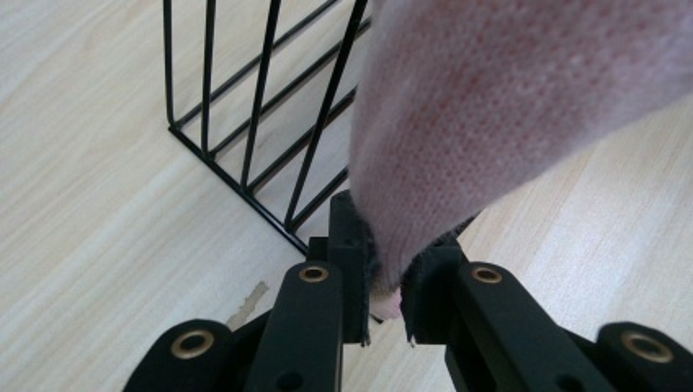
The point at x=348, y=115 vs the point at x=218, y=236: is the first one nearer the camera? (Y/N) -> N.
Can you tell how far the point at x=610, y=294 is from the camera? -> Around 17.8 cm.
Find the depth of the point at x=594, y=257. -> Around 18.4 cm.
